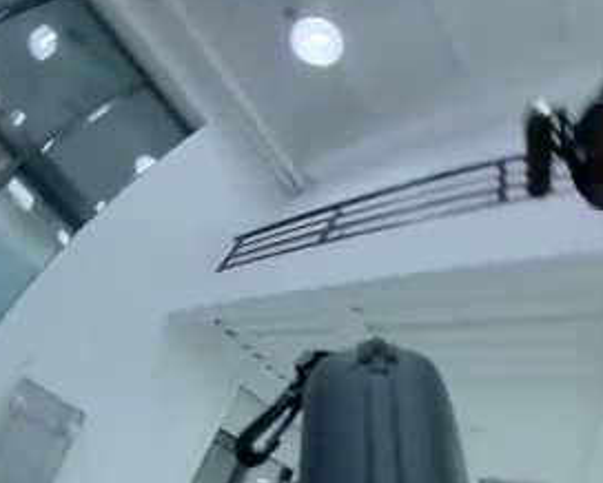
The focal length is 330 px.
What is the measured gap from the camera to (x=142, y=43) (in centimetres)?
363.2

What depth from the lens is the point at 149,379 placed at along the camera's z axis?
284.0 cm

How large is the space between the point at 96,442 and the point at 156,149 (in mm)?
2995

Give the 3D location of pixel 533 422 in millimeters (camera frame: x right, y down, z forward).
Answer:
(2027, 1556, 2207)

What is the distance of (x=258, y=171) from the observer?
4379 mm

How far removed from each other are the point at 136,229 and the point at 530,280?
319.7 centimetres

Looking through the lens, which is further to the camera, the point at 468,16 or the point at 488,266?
the point at 468,16

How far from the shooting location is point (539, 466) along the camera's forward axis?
2627mm

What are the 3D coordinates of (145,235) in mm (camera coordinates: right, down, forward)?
(-1475, -88, 3207)

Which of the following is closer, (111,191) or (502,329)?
(502,329)

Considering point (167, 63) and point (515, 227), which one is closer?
point (515, 227)

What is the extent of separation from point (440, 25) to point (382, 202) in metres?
2.119

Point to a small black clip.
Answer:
(262, 422)

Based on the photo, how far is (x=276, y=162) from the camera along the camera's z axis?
435.7cm

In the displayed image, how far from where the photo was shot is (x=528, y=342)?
174.7 centimetres

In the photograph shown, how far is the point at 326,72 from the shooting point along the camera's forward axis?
146.77 inches

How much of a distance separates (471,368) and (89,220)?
343.3cm

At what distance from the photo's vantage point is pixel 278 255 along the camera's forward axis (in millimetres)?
2708
